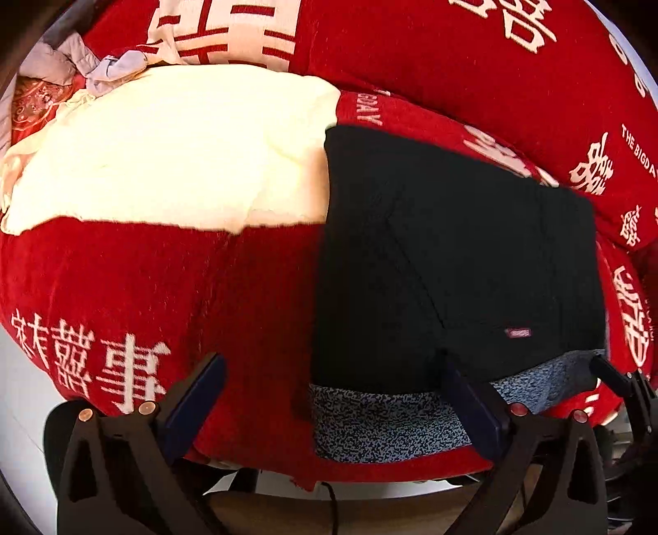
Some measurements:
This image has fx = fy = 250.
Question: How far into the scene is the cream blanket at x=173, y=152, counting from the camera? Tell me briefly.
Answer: The camera is 19.8 cm from the cream blanket at x=173, y=152.

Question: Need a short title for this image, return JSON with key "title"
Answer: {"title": "Grippers over cloths on a red printed cover"}

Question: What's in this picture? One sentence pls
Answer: Two black grippers are reaching over a red fabric surface with white printed characters, where a cream cloth and a folded black cloth with a speckled grey edge are laid out.

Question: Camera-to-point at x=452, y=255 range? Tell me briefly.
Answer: Roughly 12.3 cm from the viewpoint.

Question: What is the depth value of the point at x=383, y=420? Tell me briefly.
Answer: Estimated at 9.9 cm.

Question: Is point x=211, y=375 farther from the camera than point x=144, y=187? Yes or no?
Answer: No.

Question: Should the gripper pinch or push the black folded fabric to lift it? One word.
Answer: Pinch

